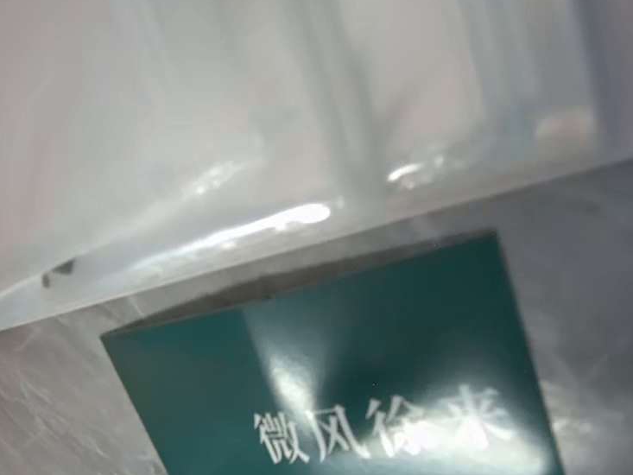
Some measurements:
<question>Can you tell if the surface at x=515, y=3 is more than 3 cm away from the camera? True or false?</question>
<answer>true</answer>
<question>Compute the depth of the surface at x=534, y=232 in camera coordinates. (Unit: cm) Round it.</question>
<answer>8 cm</answer>
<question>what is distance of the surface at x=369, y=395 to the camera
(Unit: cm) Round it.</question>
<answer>10 cm</answer>
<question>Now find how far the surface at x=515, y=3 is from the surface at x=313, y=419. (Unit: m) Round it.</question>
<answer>0.07 m</answer>
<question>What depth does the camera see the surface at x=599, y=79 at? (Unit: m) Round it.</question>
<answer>0.07 m</answer>
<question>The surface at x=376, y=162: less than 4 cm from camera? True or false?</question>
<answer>false</answer>
